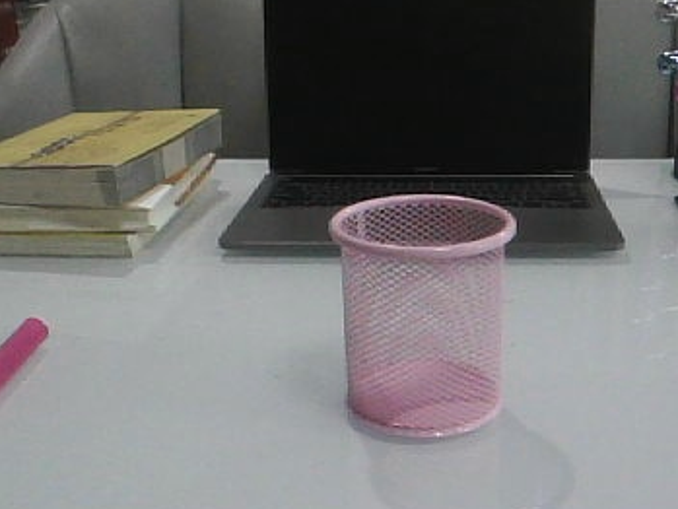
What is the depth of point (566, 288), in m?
0.655
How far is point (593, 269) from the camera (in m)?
0.693
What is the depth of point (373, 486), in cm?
43.4
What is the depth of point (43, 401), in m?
0.509
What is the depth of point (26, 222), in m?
0.716
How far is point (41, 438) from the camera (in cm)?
47.2
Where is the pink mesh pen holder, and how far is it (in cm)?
(426, 274), 42.9 cm
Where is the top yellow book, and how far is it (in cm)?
(47, 164), 70.2 cm
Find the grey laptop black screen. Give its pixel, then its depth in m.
(459, 68), 0.874 m
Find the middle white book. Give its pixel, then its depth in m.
(138, 210), 0.709 m
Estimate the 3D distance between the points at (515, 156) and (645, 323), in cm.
33.8
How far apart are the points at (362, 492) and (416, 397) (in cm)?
5.4
